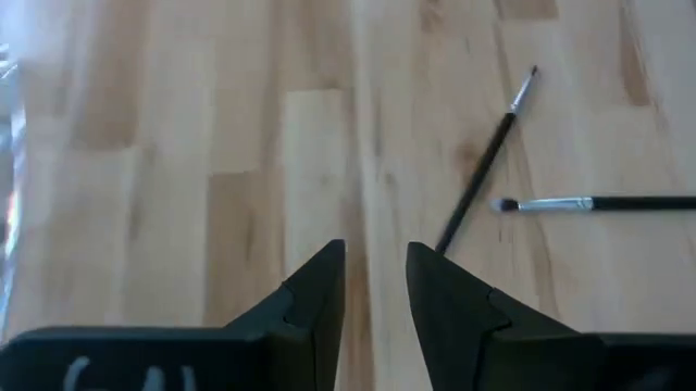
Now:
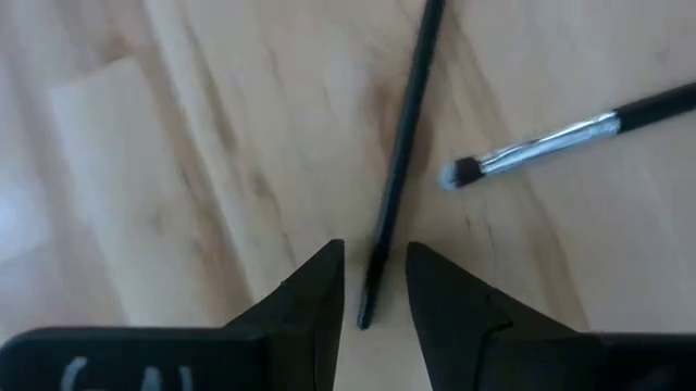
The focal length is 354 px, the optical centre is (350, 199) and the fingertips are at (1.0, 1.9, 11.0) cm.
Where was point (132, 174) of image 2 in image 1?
[318, 151]
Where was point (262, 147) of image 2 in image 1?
[396, 160]
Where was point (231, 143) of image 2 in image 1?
[380, 153]
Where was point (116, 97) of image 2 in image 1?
[323, 108]
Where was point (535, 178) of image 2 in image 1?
[543, 221]
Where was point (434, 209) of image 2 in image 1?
[482, 223]
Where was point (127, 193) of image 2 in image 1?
[312, 160]
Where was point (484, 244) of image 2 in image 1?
[507, 254]
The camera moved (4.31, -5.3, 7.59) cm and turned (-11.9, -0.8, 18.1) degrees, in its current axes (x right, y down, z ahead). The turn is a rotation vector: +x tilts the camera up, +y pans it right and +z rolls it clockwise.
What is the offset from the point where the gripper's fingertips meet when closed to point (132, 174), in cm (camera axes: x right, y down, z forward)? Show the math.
Same point in image 1: (318, 151)
Lens distortion: small
With the camera's turn undone = (318, 151) rotated by (11.9, 0.8, -18.1) degrees = (296, 87)
Shift in x = 296 - 132 = 164 px
Pixels from centre = 296 - 350 = -54 px
Depth = (focal length * move right - pixels from centre * move ahead) / shift = (354 * 4.31 - (-54) * 7.59) / 164 = (1525.74 - (-409.86)) / 164 = 1935.6 / 164 = 11.8 cm
Right of the camera = (x - centre x) * depth / focal length = (132 - 350) * 11.8 / 354 = -7.3 cm
Down from the camera = (y - centre y) * depth / focal length = (174 - 199) * 11.8 / 354 = -0.8 cm
Offset = (right, down, depth) - fingertips = (-7.3, -0.8, 11.8) - (1.0, 1.9, 11.0) = (-8.3, -2.7, 0.8) cm
Is that point where the fingertips would close? no
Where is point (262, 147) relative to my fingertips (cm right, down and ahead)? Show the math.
Same point in image 1: (396, 160)
Lens distortion: small
With the camera's turn undone = (396, 160) rotated by (11.9, 0.8, -18.1) degrees = (376, 70)
Shift in x = 376 - 262 = 114 px
Pixels from centre = 376 - 350 = 26 px
Depth = (focal length * move right - pixels from centre * move ahead) / shift = (354 * 4.31 - 26 * 7.59) / 114 = (1525.74 - 197.34) / 114 = 1328.4 / 114 = 11.7 cm
Right of the camera = (x - centre x) * depth / focal length = (262 - 350) * 11.7 / 354 = -2.9 cm
Down from the camera = (y - centre y) * depth / focal length = (147 - 199) * 11.7 / 354 = -1.7 cm
Offset = (right, down, depth) - fingertips = (-2.9, -1.7, 11.7) - (1.0, 1.9, 11.0) = (-3.9, -3.6, 0.7) cm
Is that point where the fingertips would close? no
